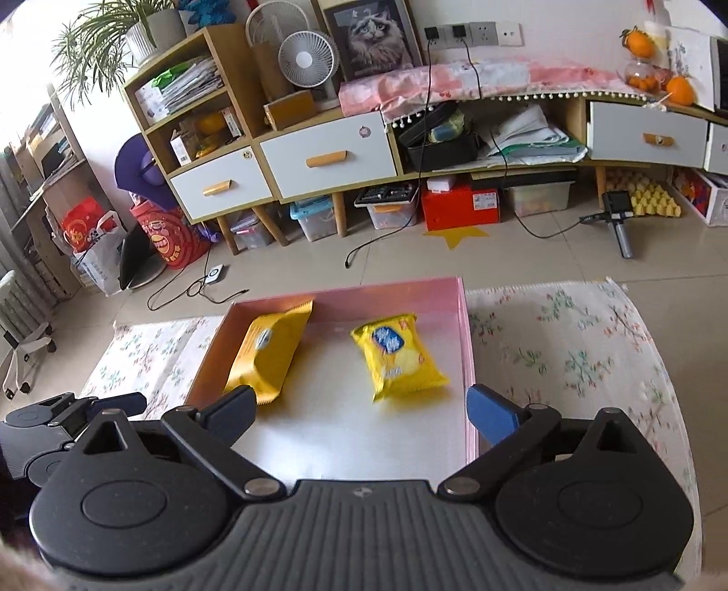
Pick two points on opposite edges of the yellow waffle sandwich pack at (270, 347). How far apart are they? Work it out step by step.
Physical span ≈ 5.2 cm
Opposite edges: (244, 337), (293, 356)
Apparent span = √((293 - 244)² + (356 - 337)²) = 53 px
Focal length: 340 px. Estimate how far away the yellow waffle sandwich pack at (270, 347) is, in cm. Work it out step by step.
Distance from the camera = focal length × physical span / apparent span = 340 × 5.2 / 53 = 33.4 cm
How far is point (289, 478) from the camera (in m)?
0.25
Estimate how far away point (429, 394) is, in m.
0.28
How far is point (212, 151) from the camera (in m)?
0.96
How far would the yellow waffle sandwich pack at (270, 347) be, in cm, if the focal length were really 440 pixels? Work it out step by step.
Distance from the camera = focal length × physical span / apparent span = 440 × 5.2 / 53 = 43.2 cm
